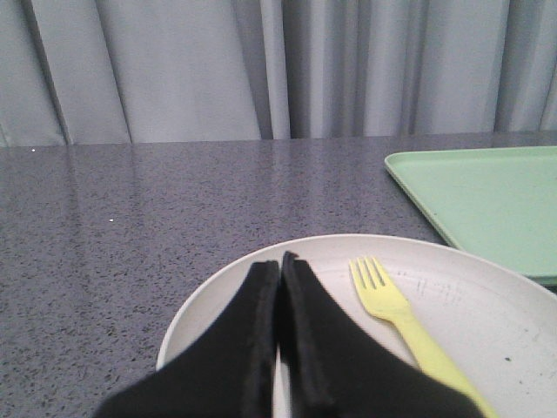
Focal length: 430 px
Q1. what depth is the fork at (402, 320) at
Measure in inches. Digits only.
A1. 9.5

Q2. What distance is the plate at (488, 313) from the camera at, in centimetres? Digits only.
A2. 24.3

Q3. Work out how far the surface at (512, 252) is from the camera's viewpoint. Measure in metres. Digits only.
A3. 0.314

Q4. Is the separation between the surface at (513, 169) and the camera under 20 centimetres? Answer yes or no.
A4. No.

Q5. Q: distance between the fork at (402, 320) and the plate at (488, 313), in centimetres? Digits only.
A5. 4.9

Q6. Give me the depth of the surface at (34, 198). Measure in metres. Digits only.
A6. 0.446

